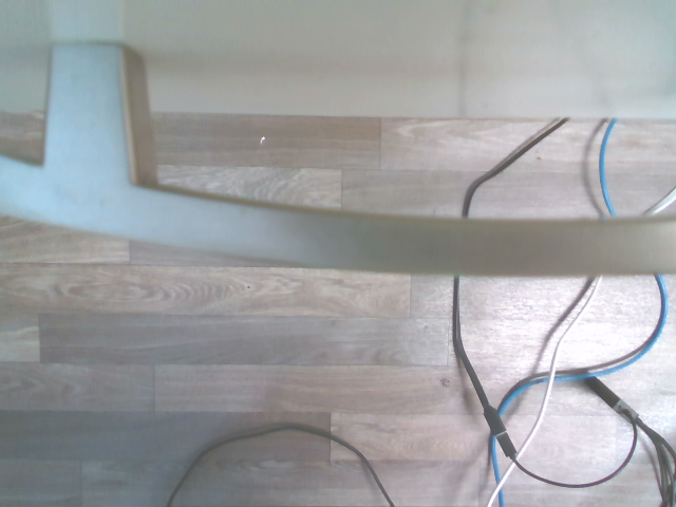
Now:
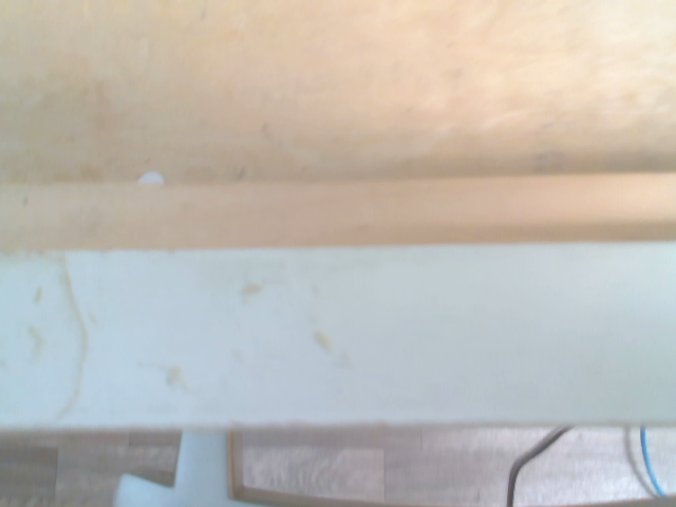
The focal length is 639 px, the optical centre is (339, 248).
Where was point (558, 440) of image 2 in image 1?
[518, 160]
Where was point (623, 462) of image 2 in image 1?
[578, 185]
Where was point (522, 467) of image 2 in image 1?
[478, 188]
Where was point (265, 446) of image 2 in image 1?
[220, 164]
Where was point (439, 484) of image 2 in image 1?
[396, 204]
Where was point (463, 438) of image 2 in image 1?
[422, 160]
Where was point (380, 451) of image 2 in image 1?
[338, 171]
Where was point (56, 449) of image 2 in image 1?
out of view
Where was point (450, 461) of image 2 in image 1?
[408, 181]
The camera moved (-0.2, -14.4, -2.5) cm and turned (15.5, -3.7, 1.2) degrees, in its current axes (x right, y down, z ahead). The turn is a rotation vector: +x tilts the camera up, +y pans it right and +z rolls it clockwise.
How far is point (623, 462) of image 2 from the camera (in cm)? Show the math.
Same point in image 1: (578, 185)
Lens distortion: small
Without the rotation = (578, 185) rotated by (-15.5, 3.7, -1.2) degrees = (629, 354)
Parallax in y = 354 - 462 = -108 px
Pixels from centre = 354 - 248 = 106 px
Depth = (focal length * move down - pixels from centre * move ahead) / parallax = (639 * (-14.4) - 106 * (-2.5)) / (-108) = (-9201.6 - (-265)) / (-108) = -8936.6 / (-108) = 82.7 cm
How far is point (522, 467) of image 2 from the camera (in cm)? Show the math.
Same point in image 1: (478, 188)
Lens distortion: small
Without the rotation = (478, 188) rotated by (-15.5, 3.7, -1.2) degrees = (524, 359)
Parallax in y = 359 - 467 = -108 px
Pixels from centre = 359 - 248 = 111 px
Depth = (focal length * move down - pixels from centre * move ahead) / parallax = (639 * (-14.4) - 111 * (-2.5)) / (-108) = (-9201.6 - (-277.5)) / (-108) = -8924.1 / (-108) = 82.6 cm
